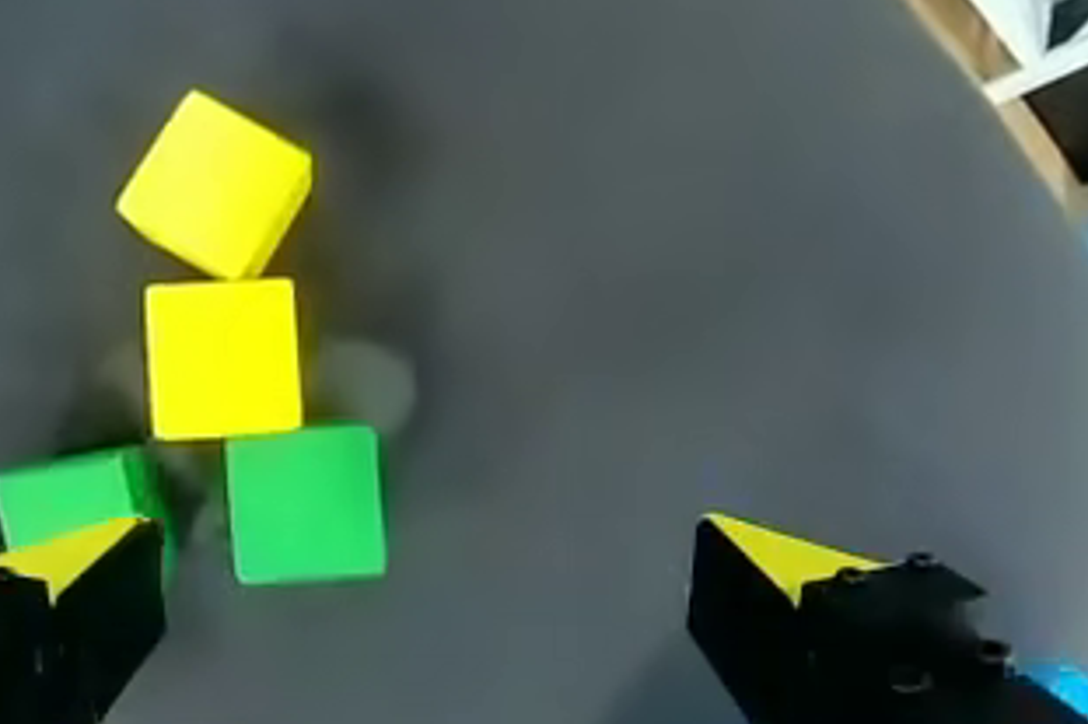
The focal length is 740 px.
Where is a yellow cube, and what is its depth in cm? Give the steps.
Location: (215, 190)
Endpoints: (179, 254), (255, 124)
Span in the image = sqrt((255 - 179)^2 + (254 - 124)^2) = 151 px
Actual span: about 2.9 cm
Distance = focal length * actual span / span in the image = 740 * 2.9 / 151 = 14.2 cm
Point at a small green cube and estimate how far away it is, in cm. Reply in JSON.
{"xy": [302, 487], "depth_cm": 13.2}
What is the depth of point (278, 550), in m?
0.129
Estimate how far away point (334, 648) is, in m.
0.154
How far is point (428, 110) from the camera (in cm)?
17.8
